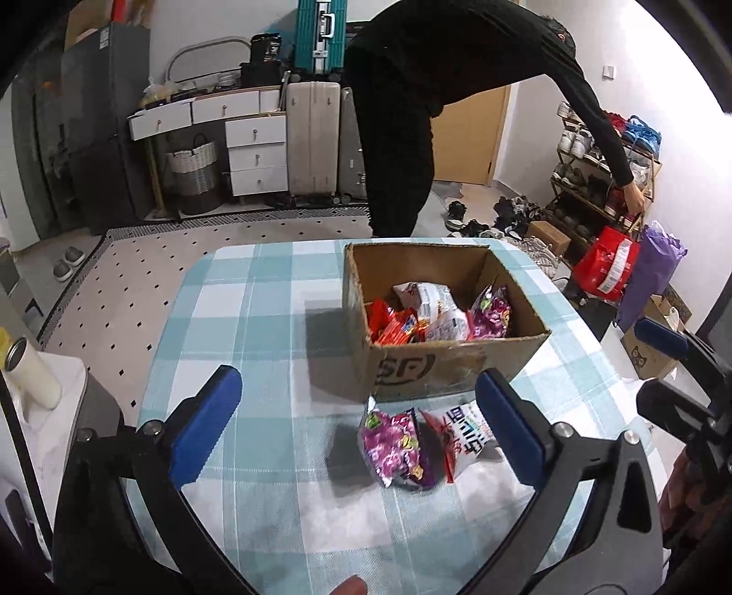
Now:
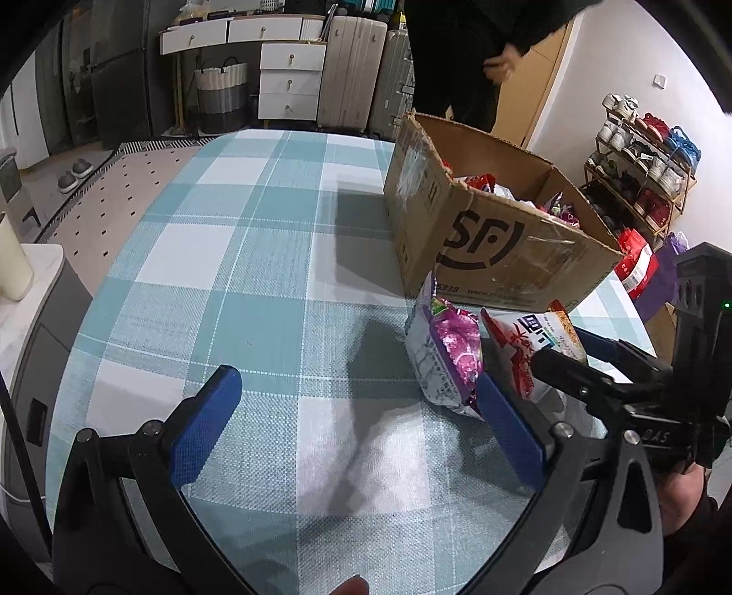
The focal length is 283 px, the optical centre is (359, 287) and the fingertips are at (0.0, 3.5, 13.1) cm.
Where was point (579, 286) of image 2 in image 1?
[518, 355]
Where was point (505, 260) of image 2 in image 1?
[430, 373]
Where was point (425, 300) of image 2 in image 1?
[368, 414]
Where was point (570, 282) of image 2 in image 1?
[508, 354]
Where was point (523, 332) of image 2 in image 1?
[448, 423]
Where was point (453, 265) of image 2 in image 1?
[390, 384]
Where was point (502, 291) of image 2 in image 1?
[436, 388]
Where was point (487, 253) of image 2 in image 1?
[413, 373]
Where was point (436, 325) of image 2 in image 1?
[369, 439]
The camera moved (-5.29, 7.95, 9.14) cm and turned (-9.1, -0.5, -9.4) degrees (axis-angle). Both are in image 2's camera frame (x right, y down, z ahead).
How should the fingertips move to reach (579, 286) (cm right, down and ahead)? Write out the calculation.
Same point in image 1: (518, 355)
Lens distortion: too large to triangulate
Estimated depth: about 22.8 cm
Right of the camera: about 23.0 cm
Down from the camera: about -0.1 cm
From the fingertips = (right, down, depth) - fingertips = (23.0, -0.1, 22.8) - (0.0, 3.5, 13.1) = (23.0, -3.6, 9.7) cm
If I closed now, would that point be between the fingertips? no
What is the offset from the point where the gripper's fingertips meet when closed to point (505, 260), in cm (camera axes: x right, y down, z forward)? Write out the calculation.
Same point in image 1: (430, 373)
Lens distortion: too large to triangulate
Estimated depth: about 20.6 cm
Right of the camera: about 11.9 cm
Down from the camera: about -2.2 cm
From the fingertips = (right, down, depth) - fingertips = (11.9, -2.2, 20.6) - (0.0, 3.5, 13.1) = (11.9, -5.7, 7.5) cm
If I closed now, would that point be between the fingertips? no
